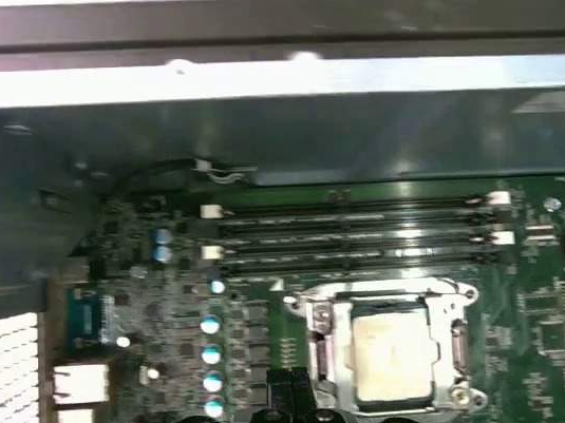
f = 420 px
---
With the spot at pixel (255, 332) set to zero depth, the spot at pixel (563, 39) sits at -13 centimeters.
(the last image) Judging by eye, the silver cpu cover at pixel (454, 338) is 22 centimeters from the camera.
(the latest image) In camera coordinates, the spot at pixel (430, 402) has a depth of 21 centimeters.
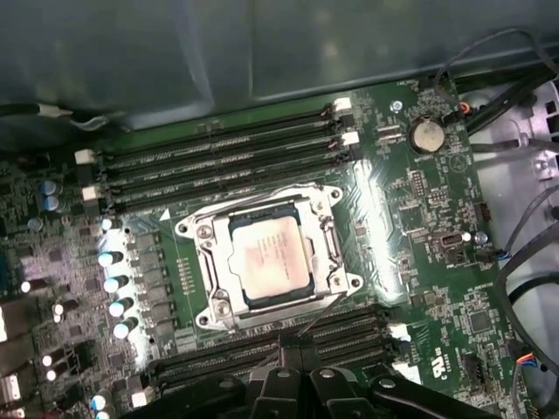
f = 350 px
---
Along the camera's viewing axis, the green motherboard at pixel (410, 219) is 22 centimeters out.
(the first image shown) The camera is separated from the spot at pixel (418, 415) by 21 centimeters.
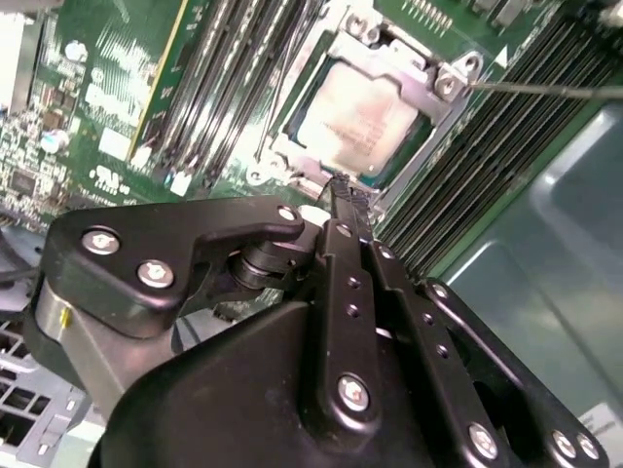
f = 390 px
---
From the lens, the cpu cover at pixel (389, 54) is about 16 centimeters away.
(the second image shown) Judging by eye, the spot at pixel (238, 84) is 18 centimeters from the camera.
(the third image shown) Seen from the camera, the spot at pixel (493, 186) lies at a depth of 19 centimeters.
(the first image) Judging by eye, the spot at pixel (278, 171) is 21 centimeters from the camera.
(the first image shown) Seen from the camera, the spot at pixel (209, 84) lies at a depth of 8 centimeters.
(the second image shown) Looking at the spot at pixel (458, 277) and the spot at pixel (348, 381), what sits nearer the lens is the spot at pixel (348, 381).
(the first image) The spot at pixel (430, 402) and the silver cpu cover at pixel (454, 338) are 4 centimeters apart.
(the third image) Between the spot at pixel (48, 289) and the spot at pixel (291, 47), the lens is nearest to the spot at pixel (48, 289).
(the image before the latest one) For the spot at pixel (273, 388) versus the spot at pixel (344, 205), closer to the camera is the spot at pixel (273, 388).
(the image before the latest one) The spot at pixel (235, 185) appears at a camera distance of 20 centimeters.
